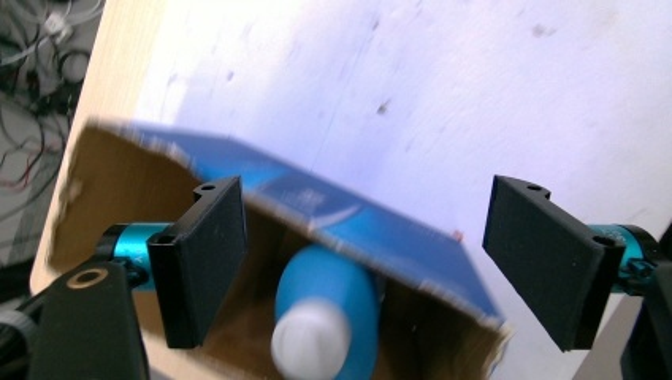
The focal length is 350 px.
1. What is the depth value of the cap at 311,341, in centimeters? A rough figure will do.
14 cm
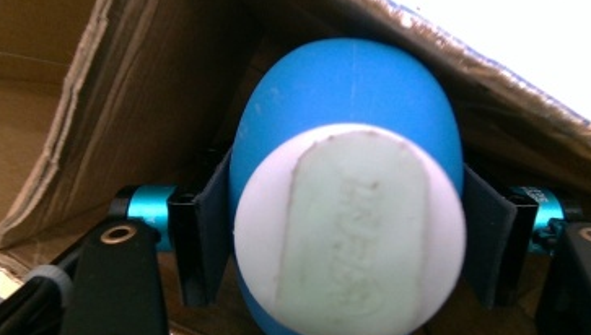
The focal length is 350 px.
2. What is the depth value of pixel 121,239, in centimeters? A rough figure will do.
7 cm
